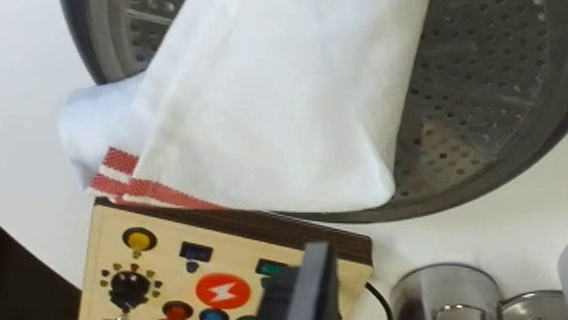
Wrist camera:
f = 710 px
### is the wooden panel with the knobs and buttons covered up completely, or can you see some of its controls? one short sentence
some of its controls are in plain view.

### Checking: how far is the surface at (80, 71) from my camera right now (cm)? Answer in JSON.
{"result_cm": 45.9}

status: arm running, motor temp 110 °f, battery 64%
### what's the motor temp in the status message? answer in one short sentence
the motor temp is 110 °f.

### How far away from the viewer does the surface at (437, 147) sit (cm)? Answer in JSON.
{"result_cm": 37.1}

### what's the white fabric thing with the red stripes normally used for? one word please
drying

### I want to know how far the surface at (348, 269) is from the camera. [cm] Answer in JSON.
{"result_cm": 50.8}

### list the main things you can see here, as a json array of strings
["white cloth with red stripes", "round dark metal pan with holes", "wooden box with knobs and buttons", "shiny metal containers", "white table"]

